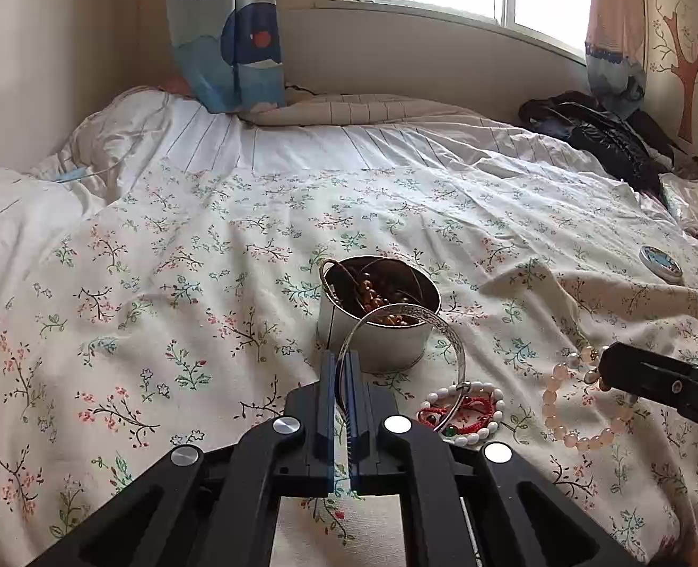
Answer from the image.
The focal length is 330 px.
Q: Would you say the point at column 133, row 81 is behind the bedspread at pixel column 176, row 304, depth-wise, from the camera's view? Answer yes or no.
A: Yes.
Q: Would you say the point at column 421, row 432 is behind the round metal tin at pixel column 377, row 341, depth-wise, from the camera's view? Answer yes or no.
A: No.
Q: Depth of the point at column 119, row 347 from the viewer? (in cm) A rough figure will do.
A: 21 cm.
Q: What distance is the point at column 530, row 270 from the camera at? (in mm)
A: 322 mm.
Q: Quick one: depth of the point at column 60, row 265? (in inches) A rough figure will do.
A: 9 in.
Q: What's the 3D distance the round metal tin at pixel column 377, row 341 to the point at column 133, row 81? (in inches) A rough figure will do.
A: 49 in.
